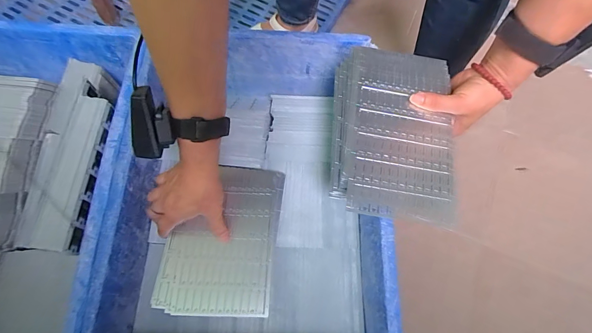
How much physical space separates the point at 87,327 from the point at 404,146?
1.318 ft

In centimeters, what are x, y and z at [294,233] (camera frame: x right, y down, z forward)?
(-0.2, 10.0, 48.0)

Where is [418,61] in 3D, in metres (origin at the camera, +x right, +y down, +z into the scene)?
(0.166, -0.142, 0.434)

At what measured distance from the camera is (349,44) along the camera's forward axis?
1.629 ft

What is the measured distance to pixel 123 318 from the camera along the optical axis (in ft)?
1.334

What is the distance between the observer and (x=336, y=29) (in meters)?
0.940

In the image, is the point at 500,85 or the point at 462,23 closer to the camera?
the point at 500,85

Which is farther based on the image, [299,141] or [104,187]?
[299,141]

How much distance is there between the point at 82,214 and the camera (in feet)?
1.259

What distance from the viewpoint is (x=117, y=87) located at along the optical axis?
21.08 inches

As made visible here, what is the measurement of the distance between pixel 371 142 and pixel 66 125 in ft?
1.249

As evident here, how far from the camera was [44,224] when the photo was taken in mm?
363

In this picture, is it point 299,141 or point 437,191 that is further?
point 299,141

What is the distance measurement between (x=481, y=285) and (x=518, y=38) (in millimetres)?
527

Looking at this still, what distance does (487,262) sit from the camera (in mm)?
681

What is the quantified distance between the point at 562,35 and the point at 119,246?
21.00 inches

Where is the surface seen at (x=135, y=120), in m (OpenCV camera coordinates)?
(-0.159, -0.046, 0.326)

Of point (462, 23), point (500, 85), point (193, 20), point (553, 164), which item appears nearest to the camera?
point (193, 20)

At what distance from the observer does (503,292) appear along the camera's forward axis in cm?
65.5

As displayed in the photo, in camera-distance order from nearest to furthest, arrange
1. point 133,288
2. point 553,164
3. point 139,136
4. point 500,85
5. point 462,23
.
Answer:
point 139,136, point 500,85, point 133,288, point 462,23, point 553,164

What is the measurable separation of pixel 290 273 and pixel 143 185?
0.242 m

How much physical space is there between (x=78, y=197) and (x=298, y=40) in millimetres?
362

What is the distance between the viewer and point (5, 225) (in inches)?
15.80
